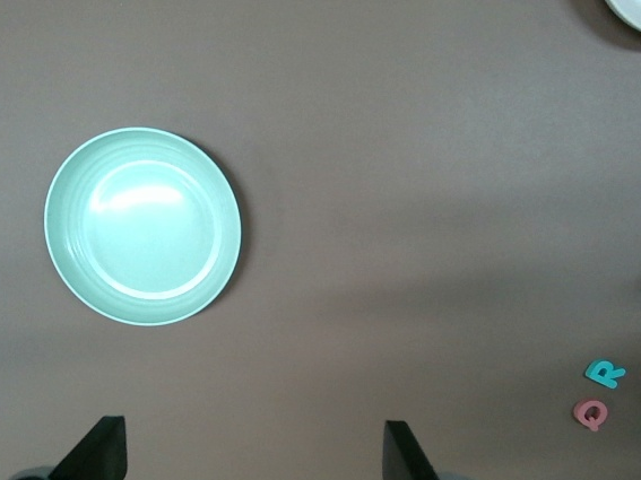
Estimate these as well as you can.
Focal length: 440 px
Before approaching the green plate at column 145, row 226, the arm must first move 13 cm left and 9 cm up.
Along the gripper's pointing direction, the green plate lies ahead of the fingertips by 31 cm.
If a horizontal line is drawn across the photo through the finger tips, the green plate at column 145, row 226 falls above it.
